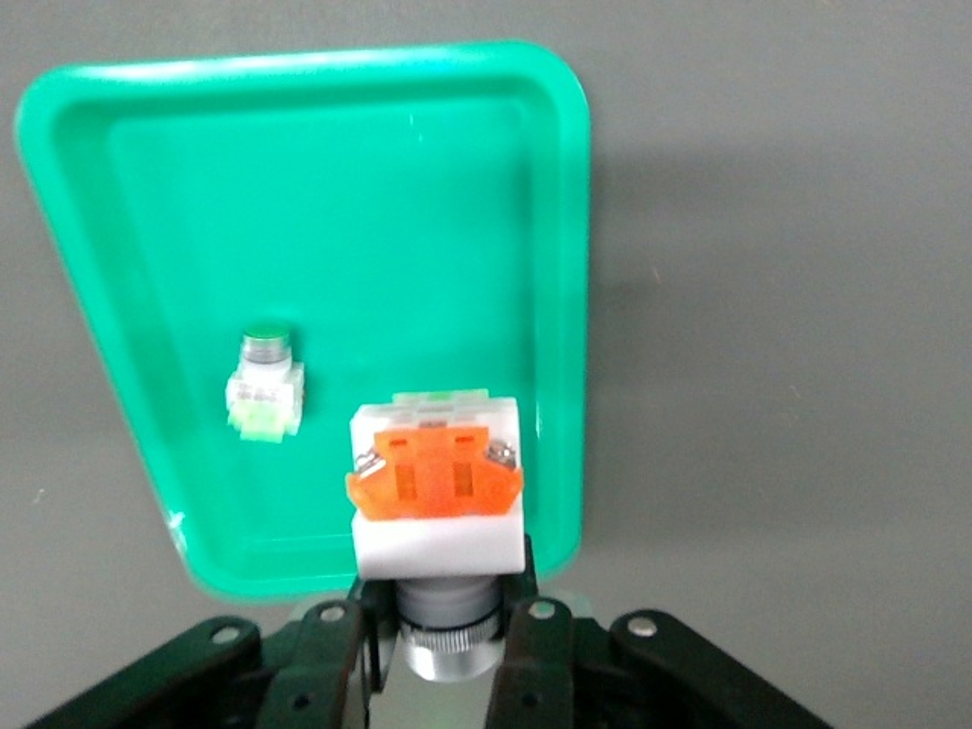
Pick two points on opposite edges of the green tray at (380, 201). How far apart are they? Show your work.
Actual size ~ 26.2 cm
Opposite edges: (94, 336), (585, 308)
Size in pixels = sqrt((585 - 94)**2 + (336 - 308)**2) = 492 px
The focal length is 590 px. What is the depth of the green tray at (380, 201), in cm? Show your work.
Distance from the camera = focal length * actual size / size in pixels = 590 * 26.2 / 492 = 31.4 cm
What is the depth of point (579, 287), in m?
0.310
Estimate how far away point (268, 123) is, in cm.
29.3
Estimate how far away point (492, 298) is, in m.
0.341
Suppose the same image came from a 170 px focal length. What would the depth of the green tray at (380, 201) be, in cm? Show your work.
Distance from the camera = focal length * actual size / size in pixels = 170 * 26.2 / 492 = 9.1 cm
